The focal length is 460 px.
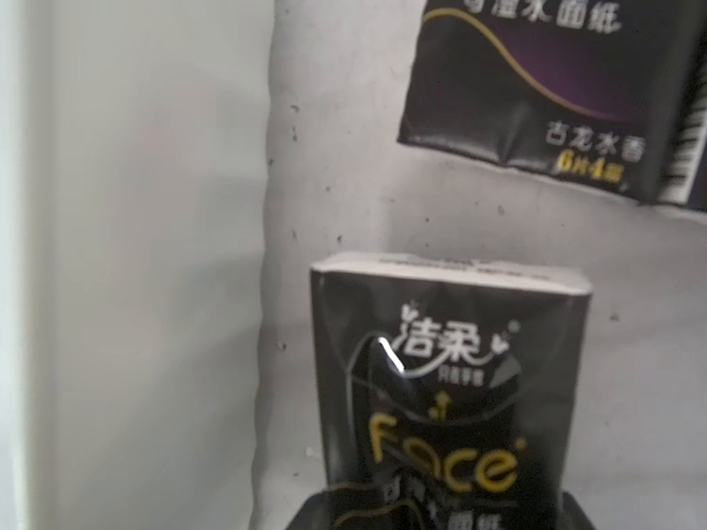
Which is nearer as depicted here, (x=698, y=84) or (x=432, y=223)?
(x=698, y=84)

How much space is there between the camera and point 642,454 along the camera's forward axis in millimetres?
90

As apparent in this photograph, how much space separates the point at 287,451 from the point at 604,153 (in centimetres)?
10.3

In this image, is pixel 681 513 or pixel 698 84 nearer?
pixel 698 84

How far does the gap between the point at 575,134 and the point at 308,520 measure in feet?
0.256

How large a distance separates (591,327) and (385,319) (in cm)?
4.8

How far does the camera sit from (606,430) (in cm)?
9.3

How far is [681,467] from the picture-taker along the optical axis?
87 mm

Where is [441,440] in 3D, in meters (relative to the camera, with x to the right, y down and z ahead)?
(0.015, 0.027, 0.076)

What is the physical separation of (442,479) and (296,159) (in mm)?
75

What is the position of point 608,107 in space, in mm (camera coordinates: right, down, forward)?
(41, -24, 67)

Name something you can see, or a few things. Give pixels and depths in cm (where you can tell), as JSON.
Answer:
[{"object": "black packet", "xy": [445, 385], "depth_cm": 7.4}, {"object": "box", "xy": [120, 200]}]

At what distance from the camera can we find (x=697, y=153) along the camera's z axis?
0.063 metres

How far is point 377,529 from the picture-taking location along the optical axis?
8.3 cm

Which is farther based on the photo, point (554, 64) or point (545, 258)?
point (545, 258)

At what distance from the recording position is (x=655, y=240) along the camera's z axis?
0.084 meters

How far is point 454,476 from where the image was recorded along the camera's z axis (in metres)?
0.077

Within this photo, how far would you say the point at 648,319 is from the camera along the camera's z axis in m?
0.087
